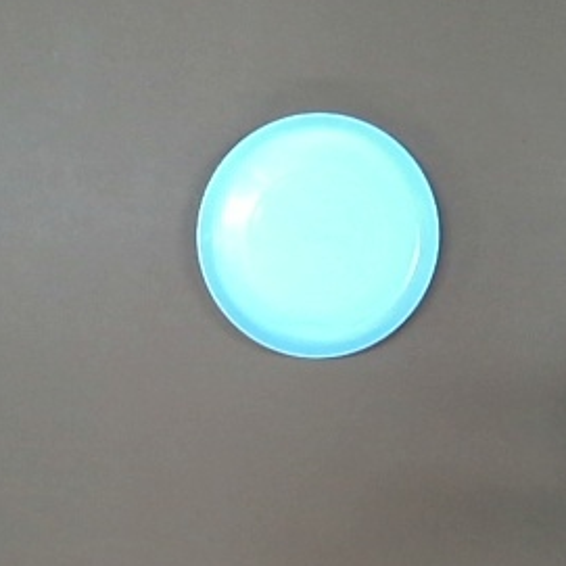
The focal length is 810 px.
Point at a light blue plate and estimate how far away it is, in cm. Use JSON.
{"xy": [318, 232], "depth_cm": 63.3}
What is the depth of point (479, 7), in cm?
61.0
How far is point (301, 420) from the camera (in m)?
0.660
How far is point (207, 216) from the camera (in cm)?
62.6
